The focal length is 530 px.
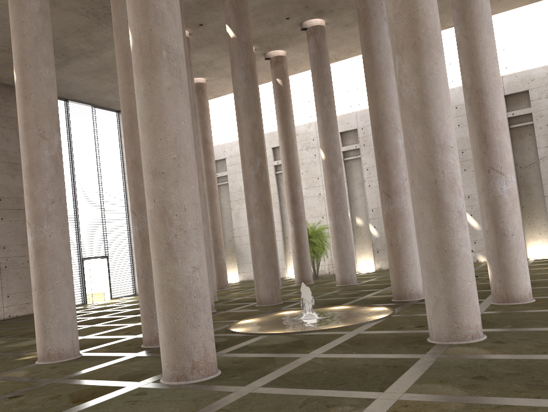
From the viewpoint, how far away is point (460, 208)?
8.18m

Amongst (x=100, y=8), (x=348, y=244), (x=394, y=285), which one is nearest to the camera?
(x=394, y=285)

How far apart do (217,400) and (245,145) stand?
11.2 metres

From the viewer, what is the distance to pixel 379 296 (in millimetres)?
15426

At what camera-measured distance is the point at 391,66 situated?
14.3 m

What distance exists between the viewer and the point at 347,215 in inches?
814

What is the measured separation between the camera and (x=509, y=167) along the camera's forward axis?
11406 mm

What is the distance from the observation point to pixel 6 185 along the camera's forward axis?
23.3 metres

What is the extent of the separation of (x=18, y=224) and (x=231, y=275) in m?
12.4

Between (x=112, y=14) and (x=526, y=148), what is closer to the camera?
(x=112, y=14)

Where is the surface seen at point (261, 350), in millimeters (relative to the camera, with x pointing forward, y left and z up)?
(9092, 212, -2492)

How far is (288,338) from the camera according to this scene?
32.8 ft

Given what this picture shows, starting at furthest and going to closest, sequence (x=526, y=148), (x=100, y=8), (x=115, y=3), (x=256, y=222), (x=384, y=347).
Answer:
(x=526, y=148)
(x=100, y=8)
(x=256, y=222)
(x=115, y=3)
(x=384, y=347)

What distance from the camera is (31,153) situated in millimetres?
10510

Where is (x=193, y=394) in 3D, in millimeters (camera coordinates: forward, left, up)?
(6684, 1021, -2392)

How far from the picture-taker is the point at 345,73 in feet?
91.2

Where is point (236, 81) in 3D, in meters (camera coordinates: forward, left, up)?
(16.86, 1.21, 3.96)

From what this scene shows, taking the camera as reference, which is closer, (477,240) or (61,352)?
(61,352)

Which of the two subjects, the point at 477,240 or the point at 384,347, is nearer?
the point at 384,347

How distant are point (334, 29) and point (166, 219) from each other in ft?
56.1

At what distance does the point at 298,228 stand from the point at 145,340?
13.2 metres

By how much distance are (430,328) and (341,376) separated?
2224mm

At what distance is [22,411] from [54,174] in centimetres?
521
